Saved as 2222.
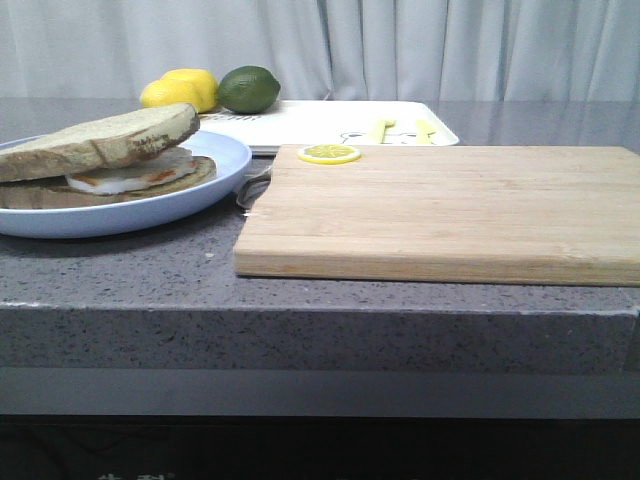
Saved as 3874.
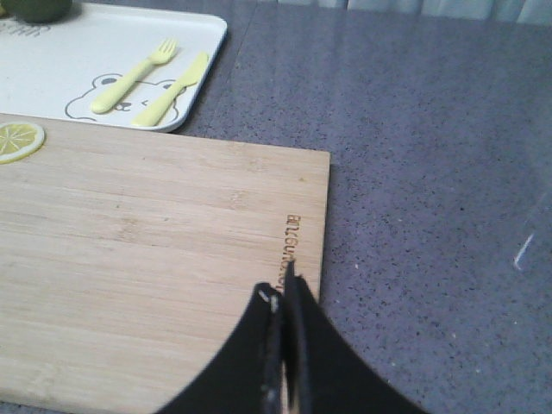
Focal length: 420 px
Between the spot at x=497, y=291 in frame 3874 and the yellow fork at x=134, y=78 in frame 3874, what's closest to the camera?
the spot at x=497, y=291 in frame 3874
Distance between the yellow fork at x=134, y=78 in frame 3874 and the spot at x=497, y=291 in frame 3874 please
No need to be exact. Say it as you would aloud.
forty-one centimetres
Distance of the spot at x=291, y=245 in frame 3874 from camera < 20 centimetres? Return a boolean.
false
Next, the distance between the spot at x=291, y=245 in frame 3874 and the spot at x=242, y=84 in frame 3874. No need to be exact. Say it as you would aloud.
twenty-six centimetres
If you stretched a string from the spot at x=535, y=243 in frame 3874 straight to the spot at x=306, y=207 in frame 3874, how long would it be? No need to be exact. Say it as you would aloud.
eighteen centimetres
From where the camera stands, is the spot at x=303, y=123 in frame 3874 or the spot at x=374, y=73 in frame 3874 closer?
the spot at x=303, y=123 in frame 3874
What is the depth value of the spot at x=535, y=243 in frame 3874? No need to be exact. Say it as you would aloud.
thirty-four centimetres
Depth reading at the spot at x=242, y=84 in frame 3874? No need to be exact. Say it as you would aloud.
fifty centimetres
